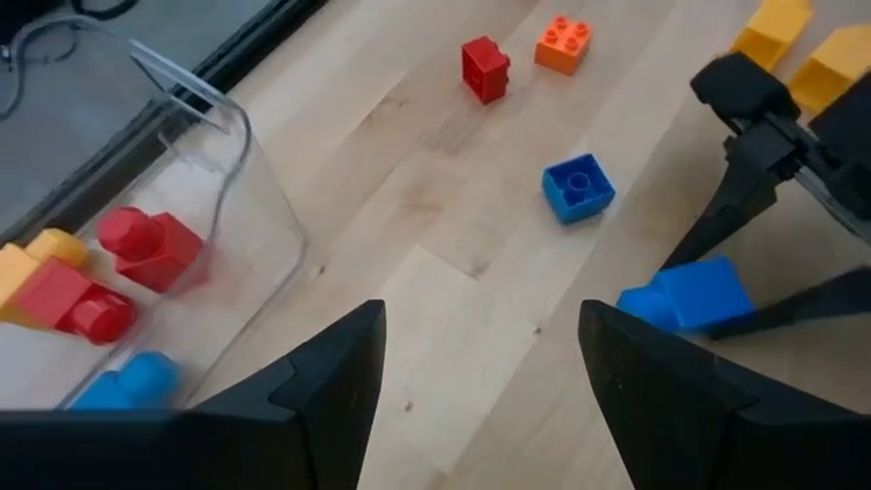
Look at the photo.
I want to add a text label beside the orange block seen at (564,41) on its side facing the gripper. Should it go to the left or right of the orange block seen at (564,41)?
Left.
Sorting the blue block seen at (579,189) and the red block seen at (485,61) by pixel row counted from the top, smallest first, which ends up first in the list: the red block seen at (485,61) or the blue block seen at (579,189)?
The red block.
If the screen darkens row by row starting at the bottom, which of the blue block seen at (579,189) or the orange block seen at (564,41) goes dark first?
The blue block.
